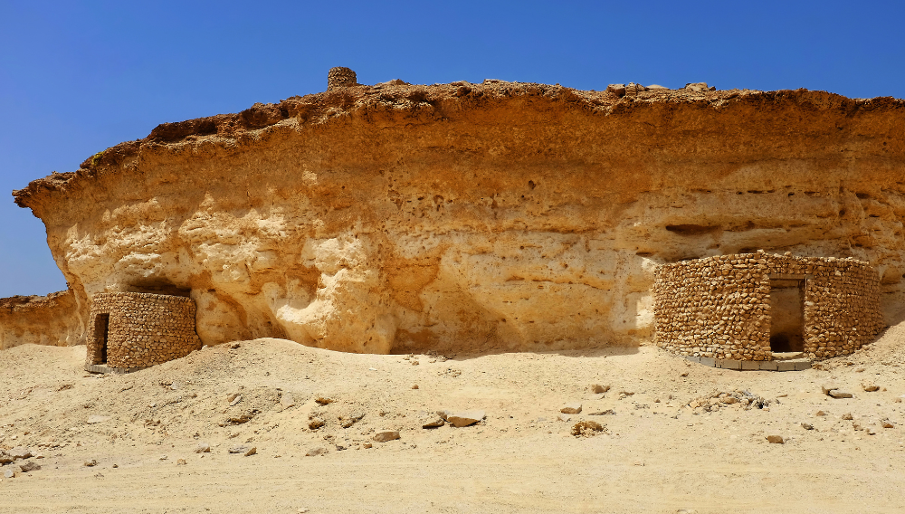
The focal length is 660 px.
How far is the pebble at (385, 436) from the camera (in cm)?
683.6
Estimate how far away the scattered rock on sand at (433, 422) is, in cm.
714.5
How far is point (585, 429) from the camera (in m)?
6.62
